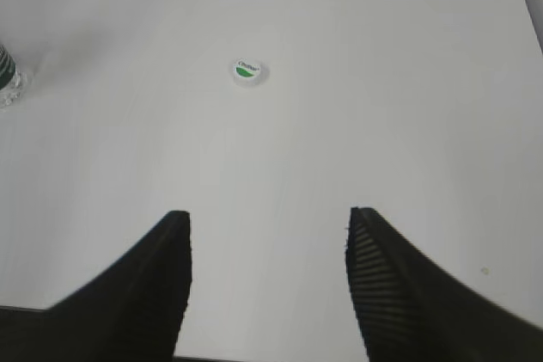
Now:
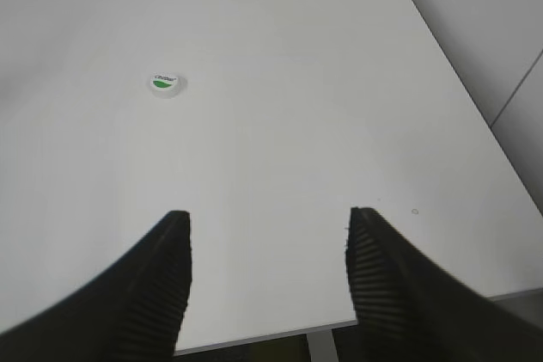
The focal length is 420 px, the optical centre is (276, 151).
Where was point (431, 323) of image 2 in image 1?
on the gripper
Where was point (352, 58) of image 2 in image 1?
[449, 82]
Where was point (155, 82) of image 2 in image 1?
[237, 70]
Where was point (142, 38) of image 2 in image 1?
[233, 16]
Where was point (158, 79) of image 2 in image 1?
[241, 66]
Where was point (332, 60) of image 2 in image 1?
[426, 79]
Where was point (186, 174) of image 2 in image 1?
[249, 174]
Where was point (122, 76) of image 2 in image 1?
[206, 55]
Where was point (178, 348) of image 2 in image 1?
[208, 354]
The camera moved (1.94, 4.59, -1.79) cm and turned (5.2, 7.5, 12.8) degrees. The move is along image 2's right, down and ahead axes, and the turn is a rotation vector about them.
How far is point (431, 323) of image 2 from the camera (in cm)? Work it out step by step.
In image 1: it moves with the camera, so can't triangulate
Depth ≈ 6.8 cm
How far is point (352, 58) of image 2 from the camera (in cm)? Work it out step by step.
In image 1: (449, 82)
Lens distortion: small
Corrected for the turn = (449, 82) rotated by (-5.2, -7.5, -12.8) degrees = (372, 94)
Parallax in y = 94 − 58 = 36 px
Pixels from centre = 94 − 151 = -57 px
Depth = (focal length × move down − pixels from centre × move ahead) ÷ parallax = (420 × 4.59 − (-57) × (-1.79)) ÷ 36 = (1927.8 − 102.03) ÷ 36 = 1825.77 ÷ 36 = 50.7 cm
